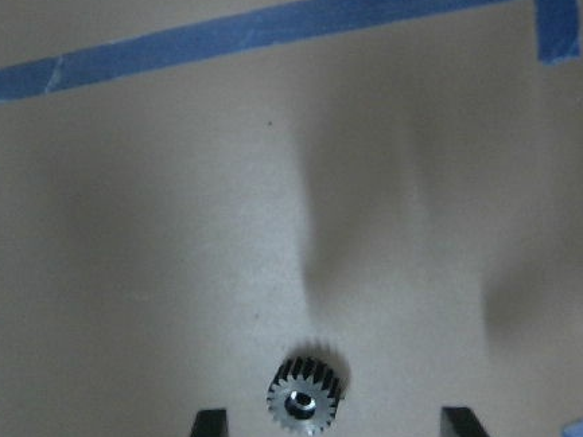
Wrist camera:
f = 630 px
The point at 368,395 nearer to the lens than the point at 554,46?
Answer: no
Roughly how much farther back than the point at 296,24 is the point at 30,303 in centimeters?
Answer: 4.5
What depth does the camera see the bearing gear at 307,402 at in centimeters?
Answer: 19.5
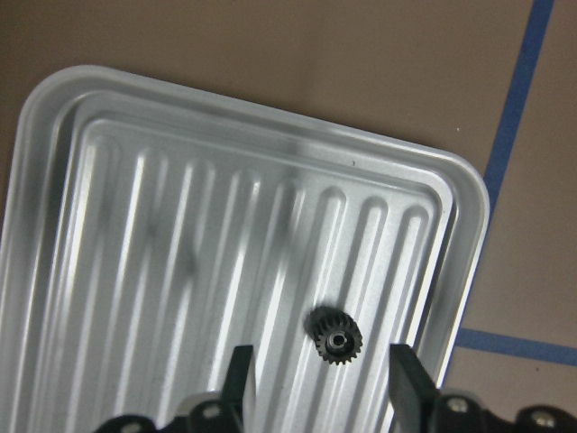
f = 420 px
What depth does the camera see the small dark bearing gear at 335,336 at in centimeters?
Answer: 19.1
